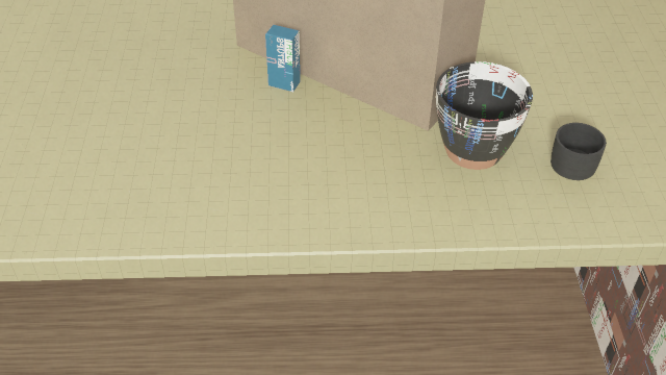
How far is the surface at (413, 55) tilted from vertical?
~0 degrees
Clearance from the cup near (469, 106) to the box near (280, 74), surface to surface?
~16 cm
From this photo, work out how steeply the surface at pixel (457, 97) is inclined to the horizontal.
~78 degrees
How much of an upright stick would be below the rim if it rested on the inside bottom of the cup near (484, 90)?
~7 cm
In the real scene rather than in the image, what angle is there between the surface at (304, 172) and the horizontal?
~0 degrees
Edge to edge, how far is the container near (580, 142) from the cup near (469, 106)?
~3 cm
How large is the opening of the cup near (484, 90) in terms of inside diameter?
~8 cm
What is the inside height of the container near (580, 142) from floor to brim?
~3 cm
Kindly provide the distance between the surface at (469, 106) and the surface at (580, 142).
~11 cm
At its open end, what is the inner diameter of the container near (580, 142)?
~4 cm
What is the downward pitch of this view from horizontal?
~45 degrees
